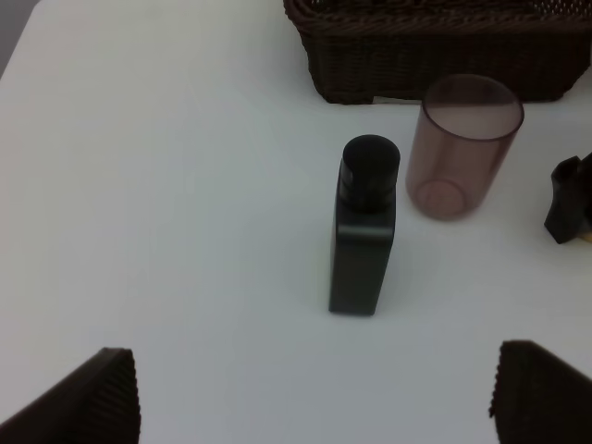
I need the width of the mauve cup. I need it in centimeters.
Just about 6.2 cm.
Is the dark pump bottle's width bigger than 6 cm? Answer yes or no.
No.
